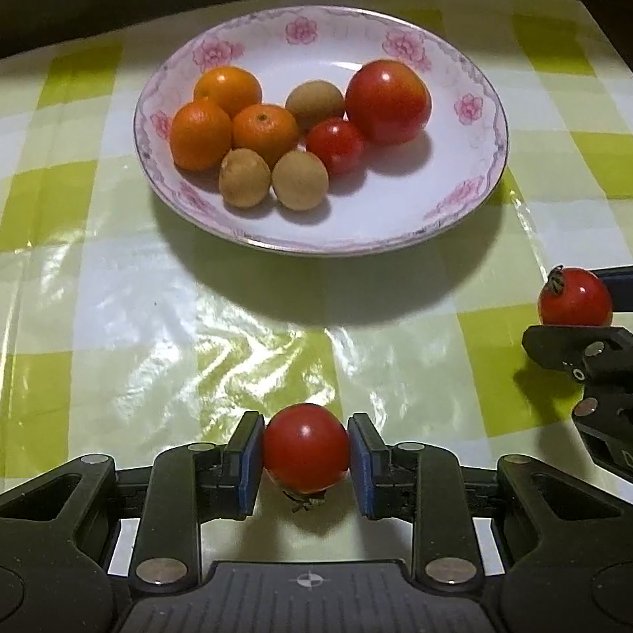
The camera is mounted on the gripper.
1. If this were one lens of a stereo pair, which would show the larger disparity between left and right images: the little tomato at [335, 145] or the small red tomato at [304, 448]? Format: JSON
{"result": "the small red tomato"}
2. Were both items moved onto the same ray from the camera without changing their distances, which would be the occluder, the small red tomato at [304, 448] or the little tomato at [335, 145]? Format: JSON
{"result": "the small red tomato"}
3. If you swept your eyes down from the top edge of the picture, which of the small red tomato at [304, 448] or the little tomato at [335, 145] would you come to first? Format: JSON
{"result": "the little tomato"}
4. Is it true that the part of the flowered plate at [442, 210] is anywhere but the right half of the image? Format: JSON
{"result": "no"}
